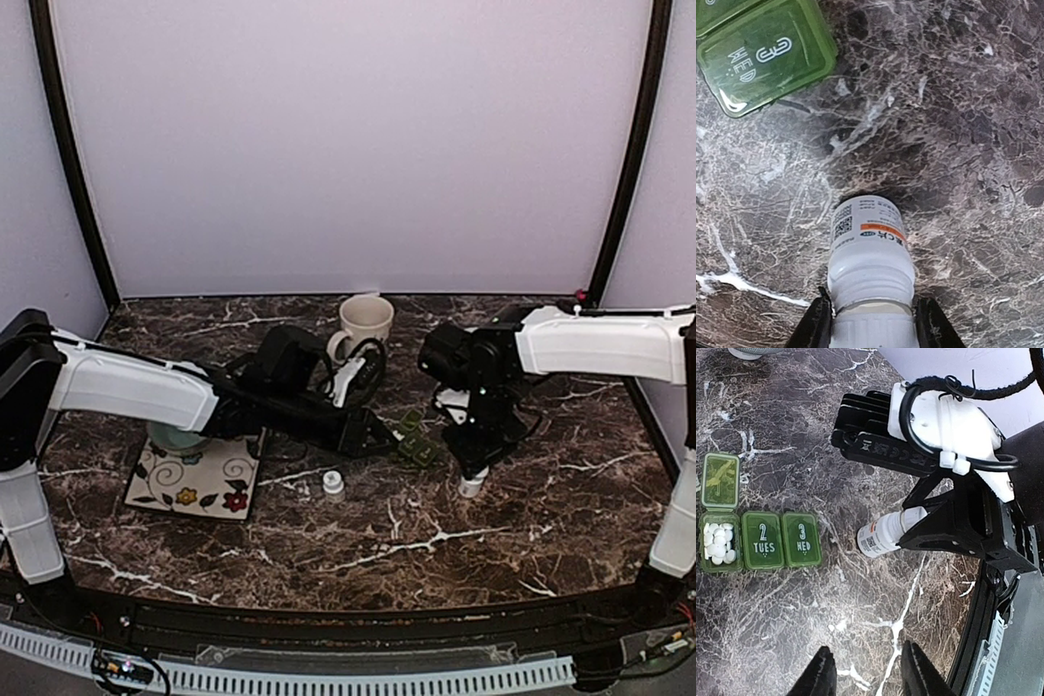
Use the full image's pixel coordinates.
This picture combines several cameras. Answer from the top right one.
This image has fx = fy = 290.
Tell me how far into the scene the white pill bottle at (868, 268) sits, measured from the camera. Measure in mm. Approx. 94 millimetres.
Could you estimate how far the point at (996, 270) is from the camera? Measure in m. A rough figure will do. Approx. 0.16 metres.
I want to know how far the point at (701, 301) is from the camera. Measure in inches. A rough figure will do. Approx. 7 inches.
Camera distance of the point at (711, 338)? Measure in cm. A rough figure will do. Approx. 19 centimetres.
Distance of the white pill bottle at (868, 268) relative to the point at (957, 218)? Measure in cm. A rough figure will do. Approx. 6 centimetres.
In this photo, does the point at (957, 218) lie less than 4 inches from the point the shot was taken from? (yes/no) No.
